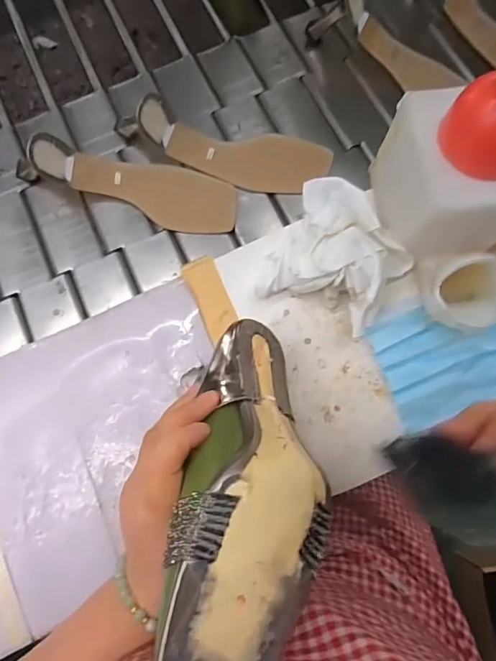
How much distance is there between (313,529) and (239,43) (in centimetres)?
60.4

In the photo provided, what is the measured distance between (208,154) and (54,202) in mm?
195

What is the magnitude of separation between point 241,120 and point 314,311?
289 mm

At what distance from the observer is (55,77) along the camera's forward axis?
2.600 feet

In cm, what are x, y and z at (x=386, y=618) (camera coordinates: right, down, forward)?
(9.2, 19.3, 28.9)

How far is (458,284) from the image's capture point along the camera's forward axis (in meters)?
0.422

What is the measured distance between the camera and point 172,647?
0.195 metres

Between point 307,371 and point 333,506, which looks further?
point 333,506

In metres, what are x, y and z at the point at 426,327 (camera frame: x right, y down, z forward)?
(0.172, -0.003, 0.417)

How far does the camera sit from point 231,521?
21.9 cm

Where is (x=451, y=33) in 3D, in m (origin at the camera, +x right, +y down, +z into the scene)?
(0.269, -0.392, 0.571)

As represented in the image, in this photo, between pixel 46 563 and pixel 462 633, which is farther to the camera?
pixel 462 633

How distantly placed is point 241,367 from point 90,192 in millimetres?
325

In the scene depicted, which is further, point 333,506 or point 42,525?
point 333,506

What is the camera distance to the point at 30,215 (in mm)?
516

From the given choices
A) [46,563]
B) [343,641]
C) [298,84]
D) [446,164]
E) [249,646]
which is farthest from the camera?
[298,84]

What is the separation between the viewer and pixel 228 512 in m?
0.218

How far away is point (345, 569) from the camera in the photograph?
38.8 centimetres

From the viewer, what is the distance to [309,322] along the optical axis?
1.384 feet

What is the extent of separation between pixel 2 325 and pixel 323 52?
532 mm

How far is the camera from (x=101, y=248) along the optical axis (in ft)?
1.657

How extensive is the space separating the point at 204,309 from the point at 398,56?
42.0 centimetres

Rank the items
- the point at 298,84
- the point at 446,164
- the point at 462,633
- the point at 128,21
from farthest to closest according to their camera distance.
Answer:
1. the point at 128,21
2. the point at 298,84
3. the point at 462,633
4. the point at 446,164
